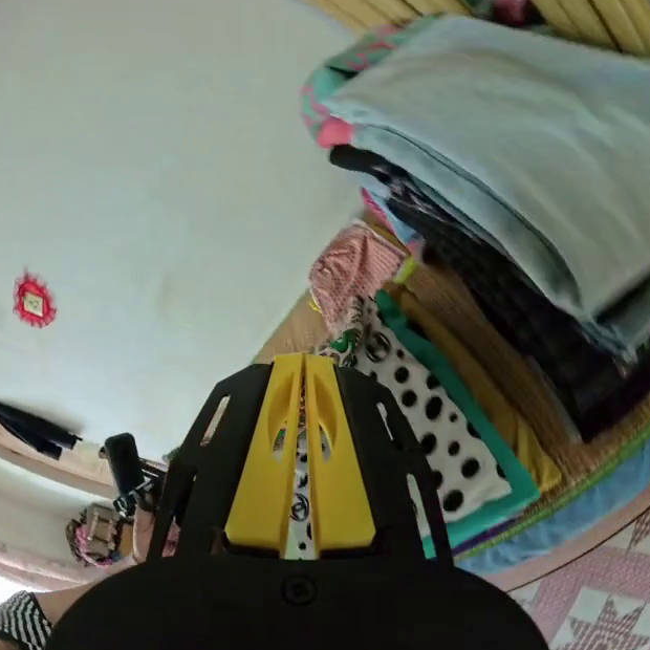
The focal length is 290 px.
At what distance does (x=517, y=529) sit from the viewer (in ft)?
1.08

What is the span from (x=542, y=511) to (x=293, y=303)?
114.0 cm

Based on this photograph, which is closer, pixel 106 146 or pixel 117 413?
pixel 106 146

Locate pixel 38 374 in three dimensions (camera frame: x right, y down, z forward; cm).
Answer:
(-152.8, 21.2, 109.1)

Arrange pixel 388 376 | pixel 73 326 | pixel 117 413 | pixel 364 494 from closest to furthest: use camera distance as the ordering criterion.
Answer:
1. pixel 364 494
2. pixel 388 376
3. pixel 73 326
4. pixel 117 413

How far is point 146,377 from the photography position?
131.1 centimetres

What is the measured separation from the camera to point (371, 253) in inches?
38.13

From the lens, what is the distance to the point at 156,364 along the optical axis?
50.43 inches

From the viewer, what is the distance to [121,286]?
3.319ft

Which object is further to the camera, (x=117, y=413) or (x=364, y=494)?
(x=117, y=413)

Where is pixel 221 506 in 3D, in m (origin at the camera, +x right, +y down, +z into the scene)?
(-0.024, 0.042, 0.057)

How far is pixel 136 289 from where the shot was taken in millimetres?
1043

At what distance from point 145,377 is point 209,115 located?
3.978 ft

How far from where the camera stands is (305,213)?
1070 mm

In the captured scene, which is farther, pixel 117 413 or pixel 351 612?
pixel 117 413

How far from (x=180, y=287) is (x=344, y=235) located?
0.68 meters

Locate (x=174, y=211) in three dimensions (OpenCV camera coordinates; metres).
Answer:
(-0.516, -0.413, 0.920)

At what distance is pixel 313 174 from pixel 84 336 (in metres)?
1.20

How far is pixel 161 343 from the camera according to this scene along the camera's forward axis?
4.008ft

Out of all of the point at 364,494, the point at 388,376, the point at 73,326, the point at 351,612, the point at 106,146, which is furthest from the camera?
the point at 73,326

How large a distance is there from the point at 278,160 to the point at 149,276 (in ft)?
2.13

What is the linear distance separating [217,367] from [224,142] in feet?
3.30

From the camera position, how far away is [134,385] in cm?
132.0
